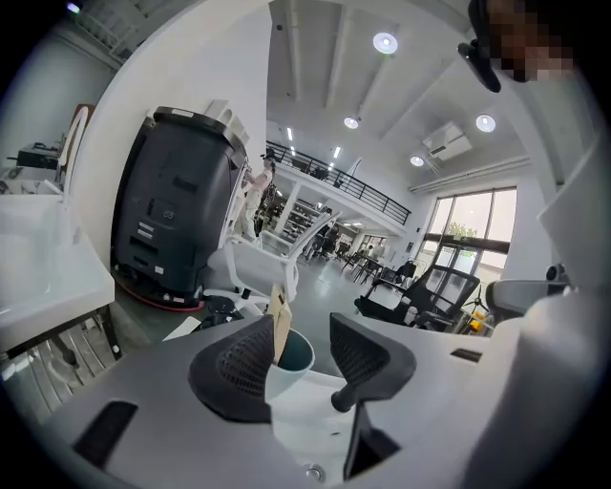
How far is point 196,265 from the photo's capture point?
0.665 metres

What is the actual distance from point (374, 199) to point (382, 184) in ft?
2.763

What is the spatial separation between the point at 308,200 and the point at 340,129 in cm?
321.4

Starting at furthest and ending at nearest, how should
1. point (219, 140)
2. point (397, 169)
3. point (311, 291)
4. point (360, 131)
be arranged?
point (397, 169) > point (360, 131) > point (311, 291) > point (219, 140)

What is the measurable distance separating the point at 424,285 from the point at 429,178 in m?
6.232

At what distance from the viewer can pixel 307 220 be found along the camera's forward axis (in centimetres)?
564.6

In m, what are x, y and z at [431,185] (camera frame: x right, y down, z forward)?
(4.897, -2.257, 4.153)

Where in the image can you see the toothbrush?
[280,321]

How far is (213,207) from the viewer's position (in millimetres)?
670

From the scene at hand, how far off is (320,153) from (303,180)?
185.1cm

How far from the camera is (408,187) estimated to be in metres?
5.250

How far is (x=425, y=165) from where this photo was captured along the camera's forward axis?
4246 millimetres

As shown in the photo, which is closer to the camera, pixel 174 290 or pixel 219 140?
pixel 219 140

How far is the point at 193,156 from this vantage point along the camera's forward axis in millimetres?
492

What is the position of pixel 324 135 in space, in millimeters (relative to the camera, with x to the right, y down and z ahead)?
(895, -4590, 5123)

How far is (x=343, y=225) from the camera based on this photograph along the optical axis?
6.204m

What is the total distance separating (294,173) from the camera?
17.413ft

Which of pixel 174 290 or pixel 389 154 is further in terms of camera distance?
pixel 389 154

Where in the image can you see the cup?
[294, 355]
